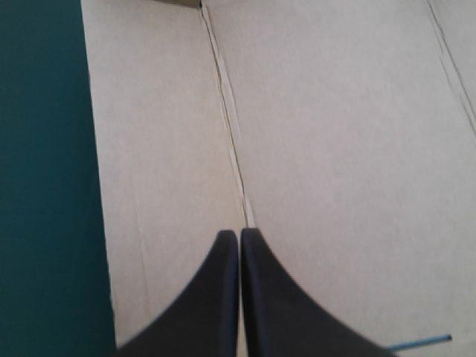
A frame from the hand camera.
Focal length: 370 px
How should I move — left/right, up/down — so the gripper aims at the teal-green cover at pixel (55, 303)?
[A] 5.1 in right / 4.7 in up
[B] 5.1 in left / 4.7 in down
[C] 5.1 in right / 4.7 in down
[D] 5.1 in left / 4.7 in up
B
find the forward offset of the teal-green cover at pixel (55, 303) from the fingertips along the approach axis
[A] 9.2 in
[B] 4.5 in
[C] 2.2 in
B
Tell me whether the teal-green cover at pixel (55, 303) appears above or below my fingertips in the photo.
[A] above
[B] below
B
